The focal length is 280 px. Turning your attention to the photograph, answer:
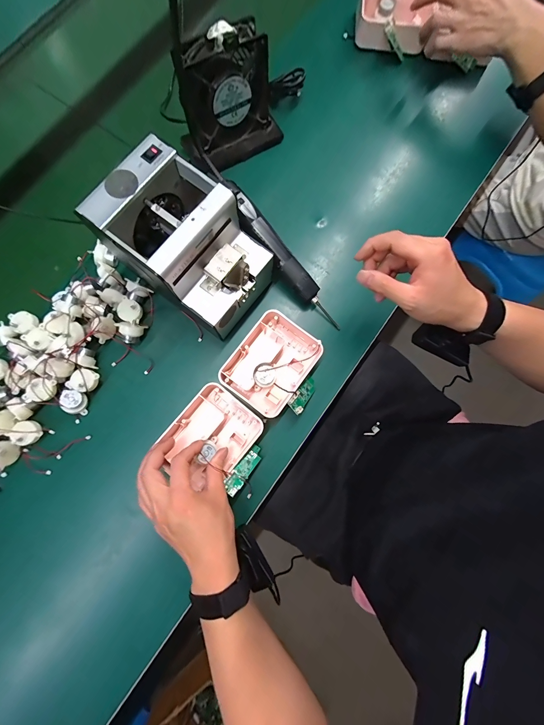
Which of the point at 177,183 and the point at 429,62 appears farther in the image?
the point at 429,62

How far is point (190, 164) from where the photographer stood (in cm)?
31.5

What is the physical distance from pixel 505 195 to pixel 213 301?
75.3cm

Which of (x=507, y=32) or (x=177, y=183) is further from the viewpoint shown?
(x=507, y=32)

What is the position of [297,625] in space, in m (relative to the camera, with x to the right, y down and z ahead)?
(0.095, 0.969, 1.042)

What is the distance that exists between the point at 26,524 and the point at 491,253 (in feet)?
3.715

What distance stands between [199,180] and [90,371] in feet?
0.936

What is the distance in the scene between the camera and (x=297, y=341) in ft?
1.404

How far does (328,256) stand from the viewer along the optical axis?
1.498 ft

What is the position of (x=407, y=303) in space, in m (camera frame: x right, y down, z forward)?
(0.146, -0.063, 0.305)

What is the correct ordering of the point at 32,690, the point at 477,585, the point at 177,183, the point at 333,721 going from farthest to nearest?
the point at 333,721, the point at 32,690, the point at 177,183, the point at 477,585

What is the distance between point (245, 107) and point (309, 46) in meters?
0.225

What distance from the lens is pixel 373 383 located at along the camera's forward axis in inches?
20.79

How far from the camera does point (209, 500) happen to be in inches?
12.45

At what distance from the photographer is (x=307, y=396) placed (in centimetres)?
40.4

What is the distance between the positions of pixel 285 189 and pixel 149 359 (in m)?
0.588

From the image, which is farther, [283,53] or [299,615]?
[299,615]

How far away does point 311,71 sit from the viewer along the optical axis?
20.95 inches

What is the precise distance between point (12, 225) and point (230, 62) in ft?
1.270

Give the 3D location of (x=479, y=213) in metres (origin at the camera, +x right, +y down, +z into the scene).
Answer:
(0.510, -0.366, 0.698)

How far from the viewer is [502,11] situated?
0.388 m

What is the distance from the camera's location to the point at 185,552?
11.87 inches

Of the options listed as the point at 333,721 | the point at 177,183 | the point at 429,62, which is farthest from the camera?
the point at 333,721
